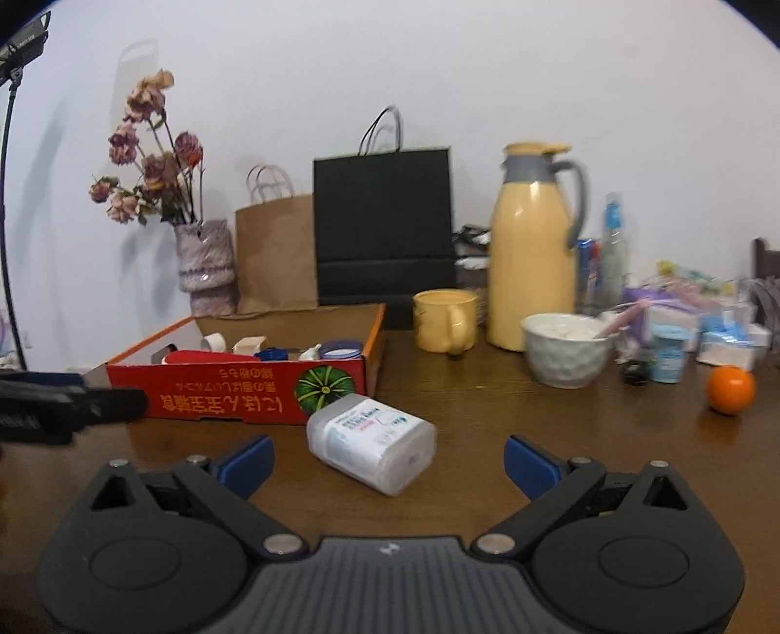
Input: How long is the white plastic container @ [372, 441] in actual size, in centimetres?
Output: 9.8 centimetres, roughly.
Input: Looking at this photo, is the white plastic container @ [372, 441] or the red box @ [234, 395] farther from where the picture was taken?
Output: The red box is the farther one.
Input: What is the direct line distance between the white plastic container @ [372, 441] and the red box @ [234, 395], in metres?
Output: Straight line: 0.173 metres.
